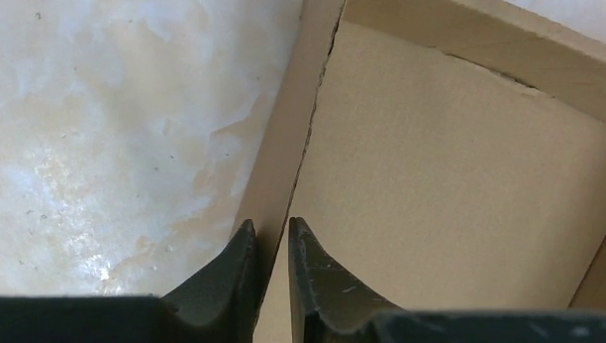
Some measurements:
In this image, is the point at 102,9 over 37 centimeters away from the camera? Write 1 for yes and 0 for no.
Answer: 0
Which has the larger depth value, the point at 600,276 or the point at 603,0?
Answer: The farther one is the point at 600,276.
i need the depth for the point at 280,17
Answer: Roughly 17.1 centimeters.
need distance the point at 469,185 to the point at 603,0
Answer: Close to 9.8 centimeters.
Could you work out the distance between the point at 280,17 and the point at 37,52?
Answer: 9.6 centimeters or so.
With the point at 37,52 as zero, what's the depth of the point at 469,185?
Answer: Roughly 4.4 centimeters farther from the camera.
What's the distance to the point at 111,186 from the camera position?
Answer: Somewhere near 17.5 centimeters.
